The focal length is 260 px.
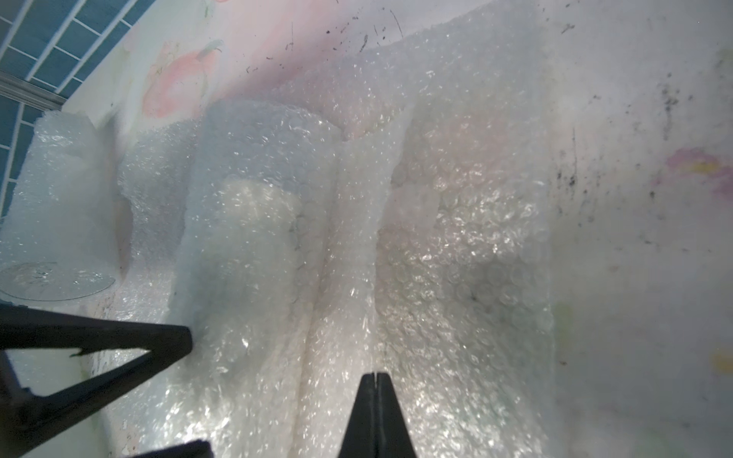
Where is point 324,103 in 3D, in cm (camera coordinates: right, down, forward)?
(-3.6, -10.0, 20.5)

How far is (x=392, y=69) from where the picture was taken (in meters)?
0.180

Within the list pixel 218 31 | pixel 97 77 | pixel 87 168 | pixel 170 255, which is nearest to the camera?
pixel 170 255

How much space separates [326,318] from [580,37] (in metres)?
0.204

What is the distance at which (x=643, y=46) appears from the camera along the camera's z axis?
120 mm

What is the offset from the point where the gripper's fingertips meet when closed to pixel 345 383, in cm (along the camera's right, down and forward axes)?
(-1.5, 3.3, 6.4)

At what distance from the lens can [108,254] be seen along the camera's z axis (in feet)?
1.025

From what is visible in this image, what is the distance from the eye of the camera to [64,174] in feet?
1.033

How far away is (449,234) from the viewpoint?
14.5 cm

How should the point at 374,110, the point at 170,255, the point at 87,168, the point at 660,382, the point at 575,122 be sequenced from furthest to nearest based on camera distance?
1. the point at 87,168
2. the point at 170,255
3. the point at 374,110
4. the point at 575,122
5. the point at 660,382

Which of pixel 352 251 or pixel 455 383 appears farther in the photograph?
pixel 352 251

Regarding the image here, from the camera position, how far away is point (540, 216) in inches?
5.02

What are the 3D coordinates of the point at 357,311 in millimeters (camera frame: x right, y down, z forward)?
(-7, 44, 162)

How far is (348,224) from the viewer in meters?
0.175

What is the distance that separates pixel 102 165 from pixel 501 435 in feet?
1.793

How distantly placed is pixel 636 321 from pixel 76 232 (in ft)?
1.566

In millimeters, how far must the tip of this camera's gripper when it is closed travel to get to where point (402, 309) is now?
60

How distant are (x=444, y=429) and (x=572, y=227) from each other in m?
0.113

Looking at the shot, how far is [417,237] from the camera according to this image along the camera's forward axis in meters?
0.153

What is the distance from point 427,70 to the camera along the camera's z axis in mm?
167

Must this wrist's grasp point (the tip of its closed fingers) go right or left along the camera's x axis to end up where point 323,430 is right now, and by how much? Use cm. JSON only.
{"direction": "left", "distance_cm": 2.9}

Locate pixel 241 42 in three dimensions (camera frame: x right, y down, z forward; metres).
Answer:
(-0.141, -0.200, 0.283)

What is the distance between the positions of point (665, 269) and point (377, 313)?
0.131 metres

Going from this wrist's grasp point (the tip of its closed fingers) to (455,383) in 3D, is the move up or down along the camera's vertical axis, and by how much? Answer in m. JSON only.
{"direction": "down", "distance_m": 0.020}

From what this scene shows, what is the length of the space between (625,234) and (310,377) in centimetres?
18.3

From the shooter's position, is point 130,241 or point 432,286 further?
point 130,241
